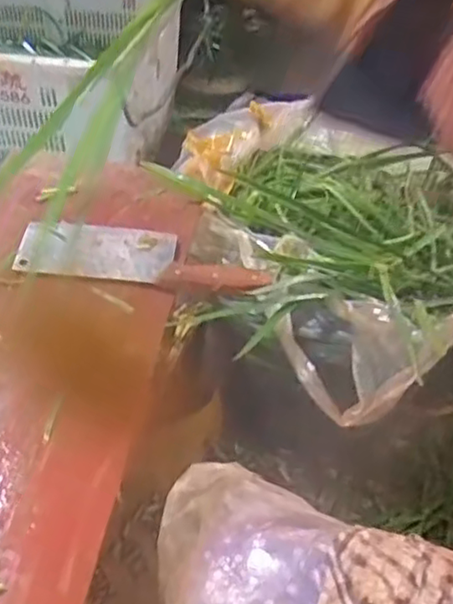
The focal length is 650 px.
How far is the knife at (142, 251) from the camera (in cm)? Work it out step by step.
Edge pixels: (16, 250), (270, 274)
True span across the line of sight ~ 28.0 cm
Apparent span = sqrt((270 - 16)**2 + (274 - 250)**2) = 255 px
Depth = focal length * true span / apparent span = 650 * 28.0 / 255 = 71.4 cm
